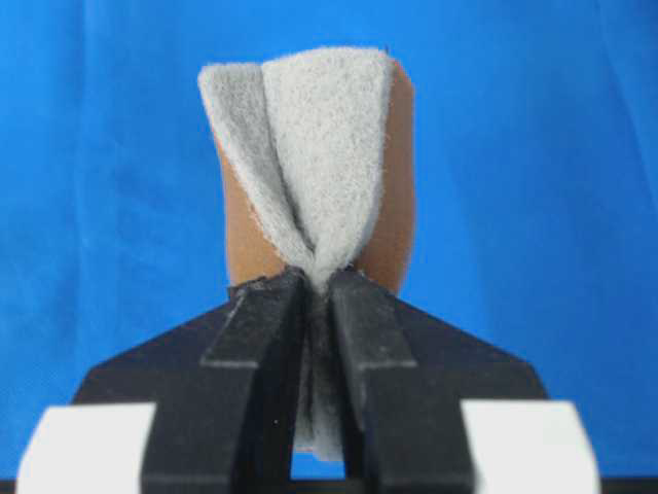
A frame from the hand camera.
(1) which is nearer, the spot at (93, 419) or the spot at (577, 117)
Solution: The spot at (93, 419)
(2) From this vantage point, how far off is the spot at (321, 44)? Roughly is fine.
Solution: 38 cm
(3) How much greater is the camera distance to the spot at (394, 24) than to the spot at (441, 347)? Roughly is fine.
Solution: 30 cm
(4) Estimate the distance from the camera to the spot at (377, 117). Roughly is fine.
Solution: 16 cm
(5) Work out how far the spot at (482, 201) is from the camera's viewpoint. Roughly is fine.
Solution: 34 cm
